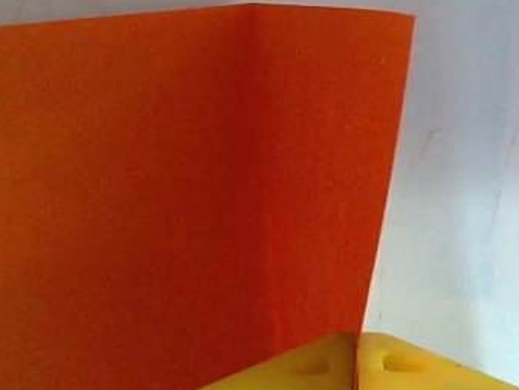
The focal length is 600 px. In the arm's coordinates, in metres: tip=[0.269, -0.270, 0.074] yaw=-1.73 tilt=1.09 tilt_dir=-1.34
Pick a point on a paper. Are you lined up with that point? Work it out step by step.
Paper: at (86, 233)
Spot straight below the gripper: (117, 301)
Gap right in the image ~ -0.006 m
Gap up in the image ~ 0.015 m
Image right, in the arm's axes = (cos(yaw), sin(yaw)) = (cos(-1.73), sin(-1.73)) = (-0.159, -0.987)
Image up, in the arm's axes = (-sin(yaw), cos(yaw)) = (0.987, -0.159)
Move = gap right * image right + gap up * image up = -0.006 * (-0.159, -0.987) + 0.015 * (0.987, -0.159) = (0.016, 0.004) m
New position = tip + move = (0.269, -0.270) + (0.016, 0.004) = (0.285, -0.266) m
Length of the move = sqrt(0.016**2 + 0.004**2) = 0.016 m
Lined up (within 0.02 m)? 0.016 < 0.02, so yes
